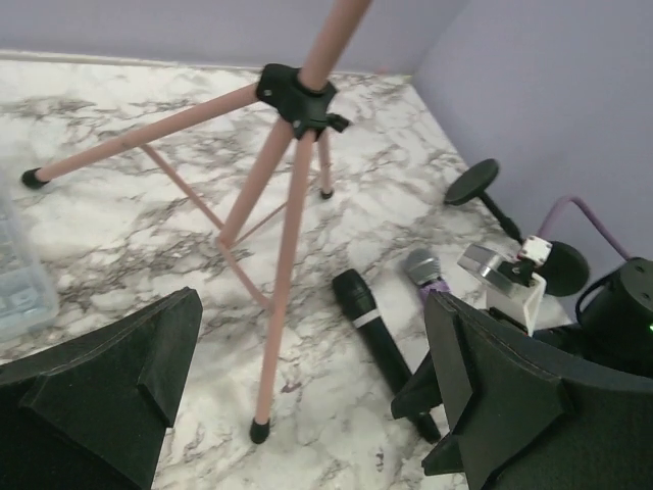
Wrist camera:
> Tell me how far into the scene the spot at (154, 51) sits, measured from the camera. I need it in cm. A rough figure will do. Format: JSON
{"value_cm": 59}
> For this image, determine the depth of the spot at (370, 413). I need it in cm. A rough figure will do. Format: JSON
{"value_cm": 48}
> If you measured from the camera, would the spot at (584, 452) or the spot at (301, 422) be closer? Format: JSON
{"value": "spot at (584, 452)"}
